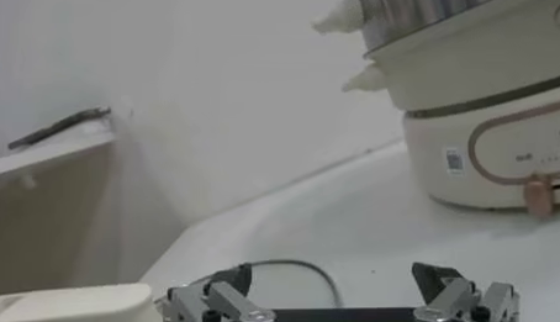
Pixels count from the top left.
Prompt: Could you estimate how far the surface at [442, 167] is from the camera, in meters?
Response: About 0.321 m

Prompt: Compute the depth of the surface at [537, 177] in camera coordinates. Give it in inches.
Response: About 10.0 in

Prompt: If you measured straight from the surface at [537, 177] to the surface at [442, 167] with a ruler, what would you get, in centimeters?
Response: About 7.7 cm

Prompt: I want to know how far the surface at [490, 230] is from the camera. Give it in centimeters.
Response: About 29.0 cm

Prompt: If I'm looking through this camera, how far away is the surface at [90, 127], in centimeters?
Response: About 71.6 cm

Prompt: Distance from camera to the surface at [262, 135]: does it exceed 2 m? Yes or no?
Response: No

